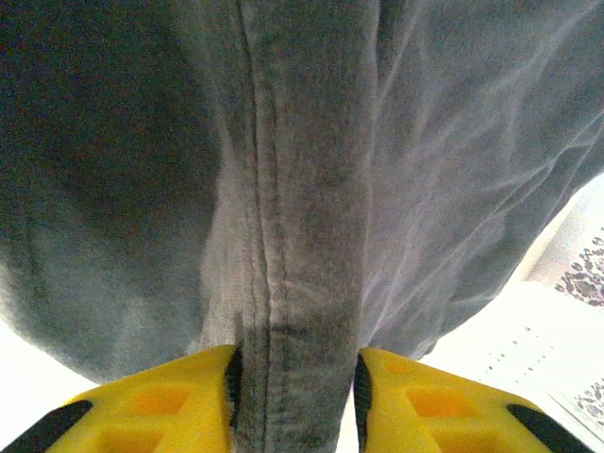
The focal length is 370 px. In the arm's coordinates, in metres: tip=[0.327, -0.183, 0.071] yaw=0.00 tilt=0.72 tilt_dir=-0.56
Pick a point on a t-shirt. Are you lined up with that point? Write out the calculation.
T-shirt: at (302, 189)
Spot straight below the gripper: (298, 365)
Offset right in the picture ≈ 0.010 m
Offset up in the picture ≈ 0.044 m
Picture right, in the arm's axes = (cos(yaw), sin(yaw)) = (cos(0.00), sin(0.00)) = (1.000, 0.000)
Picture up, in the arm's axes = (-sin(yaw), cos(yaw)) = (0.000, 1.000)
Move = offset right * picture right + offset up * picture up = 0.010 * (1.000, 0.000) + 0.044 * (0.000, 1.000) = (0.010, 0.044) m
Goal = tip + move = (0.327, -0.183) + (0.010, 0.044) = (0.337, -0.139) m
Distance to move = sqrt(0.010^2 + 0.044^2) = 0.045 m
Lined up (within 0.02 m)? 0.045 >= 0.02, so no
